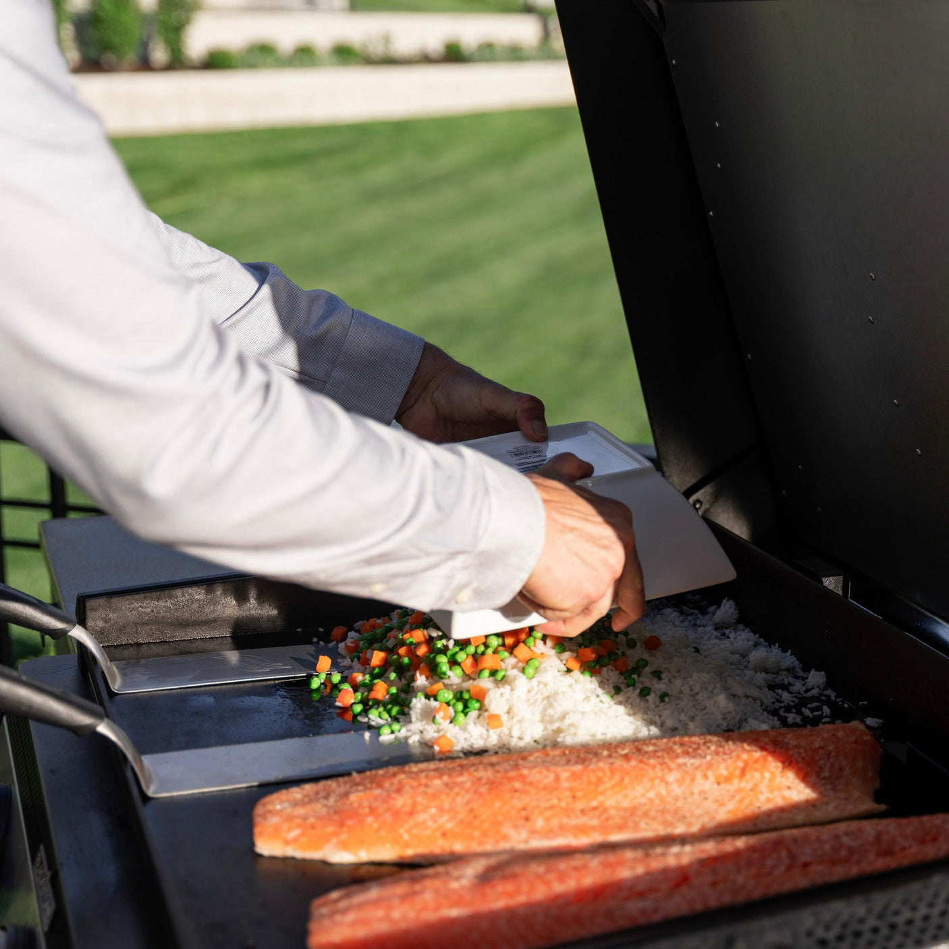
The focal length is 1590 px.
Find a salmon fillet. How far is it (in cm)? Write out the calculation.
Location: (576, 796)
Opposite edges: (254, 829), (875, 768)
Span in the image = sqrt((875 - 254)^2 + (829 - 768)^2) = 624 px
Physical span ≈ 41.2 cm
Depth = focal length * physical span / span in the image = 1590 * 41.2 / 624 = 105.0 cm
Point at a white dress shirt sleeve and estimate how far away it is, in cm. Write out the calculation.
Location: (301, 329)
Opposite edges: (151, 220), (405, 389)
Span in the image = sqrt((405 - 151)^2 + (389 - 220)^2) = 305 px
Physical span ≈ 26.5 cm
Depth = focal length * physical span / span in the image = 1590 * 26.5 / 305 = 138.1 cm
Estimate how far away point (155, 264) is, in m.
0.927
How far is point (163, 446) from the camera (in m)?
0.923
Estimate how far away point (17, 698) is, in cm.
96.6
